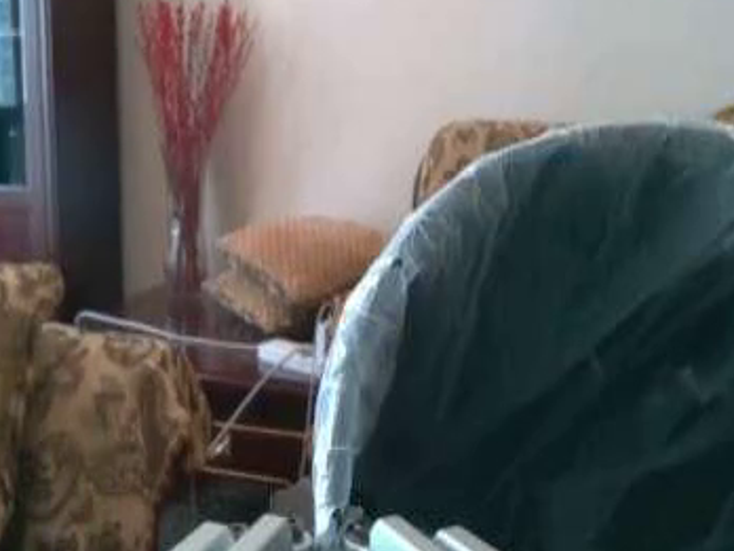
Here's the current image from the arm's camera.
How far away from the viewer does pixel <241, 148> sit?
~8.0 ft

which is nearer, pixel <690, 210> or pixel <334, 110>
Pixel <690, 210>

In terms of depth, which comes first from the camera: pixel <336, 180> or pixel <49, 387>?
Pixel <49, 387>

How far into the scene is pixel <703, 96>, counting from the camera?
~7.1 ft

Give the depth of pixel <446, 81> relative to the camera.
~7.5 ft

